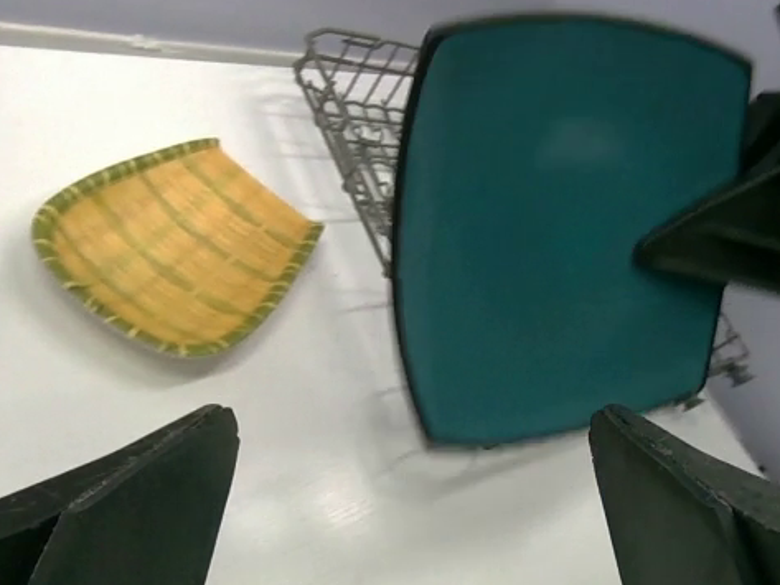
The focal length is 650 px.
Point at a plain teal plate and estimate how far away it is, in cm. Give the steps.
Location: (563, 132)
Opposite edges: (530, 437), (589, 16)
Apparent size = √((589 − 530)² + (437 − 16)²) = 425 px
True size ≈ 18.4 cm
Distance from the camera = focal length × true size / apparent size = 650 × 18.4 / 425 = 28.1 cm
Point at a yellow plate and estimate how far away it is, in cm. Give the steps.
Location: (175, 248)
Opposite edges: (91, 175), (266, 316)
Apparent size = √((266 − 91)² + (316 − 175)²) = 225 px
True size ≈ 16.5 cm
Distance from the camera = focal length × true size / apparent size = 650 × 16.5 / 225 = 47.7 cm
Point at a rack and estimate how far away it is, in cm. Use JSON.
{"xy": [355, 76], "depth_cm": 77.2}
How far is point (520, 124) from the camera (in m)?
0.264
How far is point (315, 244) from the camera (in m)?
0.604
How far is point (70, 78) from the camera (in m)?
0.554
